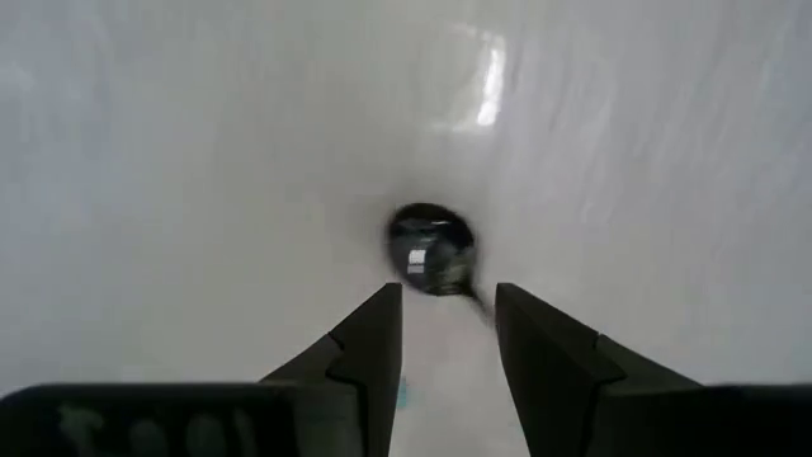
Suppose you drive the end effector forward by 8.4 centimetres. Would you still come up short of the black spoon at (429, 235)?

no

